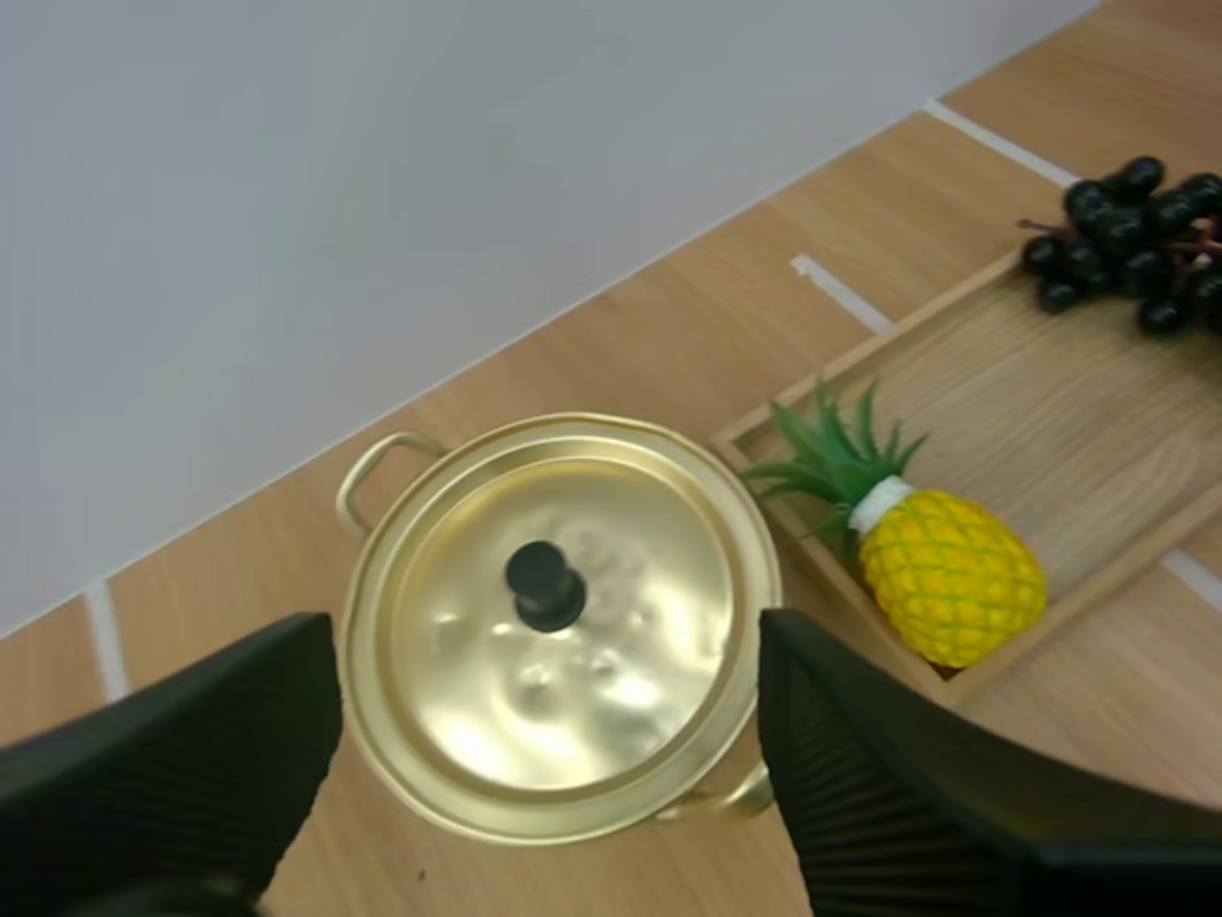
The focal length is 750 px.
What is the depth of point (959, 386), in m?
0.382
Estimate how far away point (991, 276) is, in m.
0.398
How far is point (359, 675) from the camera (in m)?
0.283
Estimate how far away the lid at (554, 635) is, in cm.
28.8
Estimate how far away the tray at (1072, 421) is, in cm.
36.0
